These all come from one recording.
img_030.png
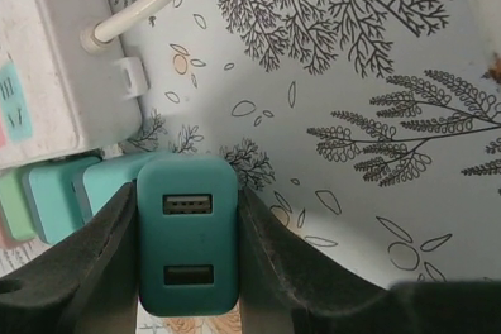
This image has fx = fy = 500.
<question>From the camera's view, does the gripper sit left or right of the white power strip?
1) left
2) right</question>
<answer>2</answer>
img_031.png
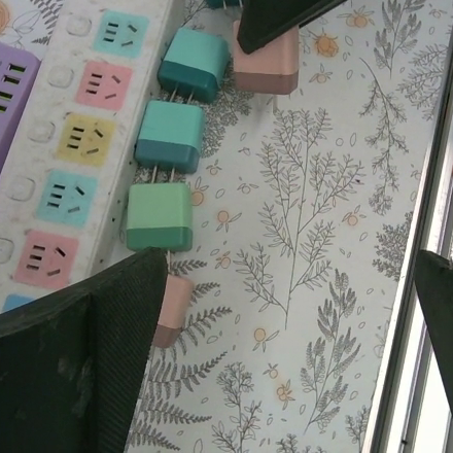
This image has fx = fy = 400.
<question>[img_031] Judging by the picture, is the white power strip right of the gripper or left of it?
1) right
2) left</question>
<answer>2</answer>
